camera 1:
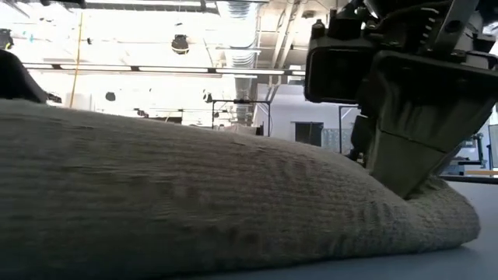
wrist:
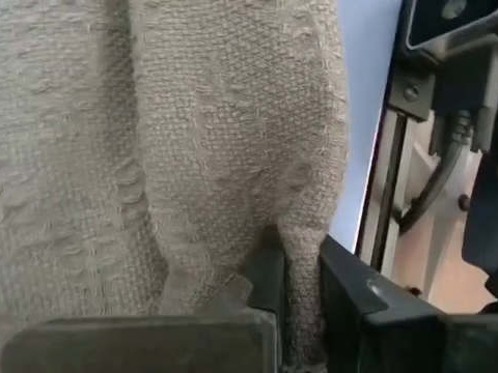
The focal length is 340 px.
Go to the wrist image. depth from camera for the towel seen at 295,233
~9 centimeters.
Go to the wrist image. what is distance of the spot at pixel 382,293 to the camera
~6 centimeters.
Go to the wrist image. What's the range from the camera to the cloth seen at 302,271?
~8 centimeters.
